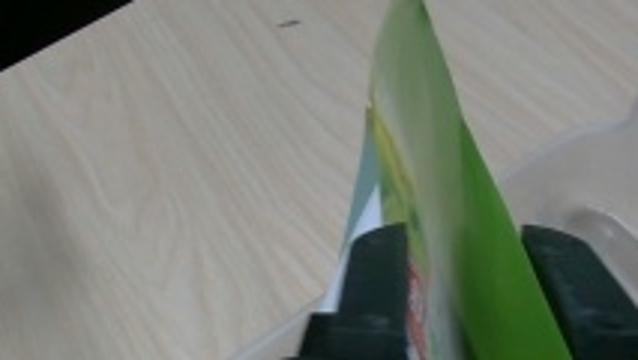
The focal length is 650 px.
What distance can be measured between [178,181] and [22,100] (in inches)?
6.02

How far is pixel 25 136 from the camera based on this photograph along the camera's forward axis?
438mm

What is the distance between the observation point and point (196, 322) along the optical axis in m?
0.317

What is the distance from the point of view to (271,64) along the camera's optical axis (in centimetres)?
41.8

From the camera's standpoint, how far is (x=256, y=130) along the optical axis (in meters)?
0.385

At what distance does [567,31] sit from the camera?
37.4 cm

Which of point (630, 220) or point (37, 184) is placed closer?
point (630, 220)

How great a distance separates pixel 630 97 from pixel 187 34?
0.938 feet

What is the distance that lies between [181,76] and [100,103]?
0.177ft

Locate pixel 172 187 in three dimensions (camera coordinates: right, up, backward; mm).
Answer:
(-80, -5, -375)

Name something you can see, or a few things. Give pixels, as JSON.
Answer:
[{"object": "green-and-white pouch", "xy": [477, 274]}]

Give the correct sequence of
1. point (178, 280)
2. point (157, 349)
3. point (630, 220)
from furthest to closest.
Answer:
point (178, 280) → point (157, 349) → point (630, 220)

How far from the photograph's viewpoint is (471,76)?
0.370 m

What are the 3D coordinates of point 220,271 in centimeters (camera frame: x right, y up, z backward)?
(-4.8, -4.6, -33.1)

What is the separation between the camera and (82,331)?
333 millimetres

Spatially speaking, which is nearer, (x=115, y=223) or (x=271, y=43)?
(x=115, y=223)

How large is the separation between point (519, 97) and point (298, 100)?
12.8cm

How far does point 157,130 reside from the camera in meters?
0.408
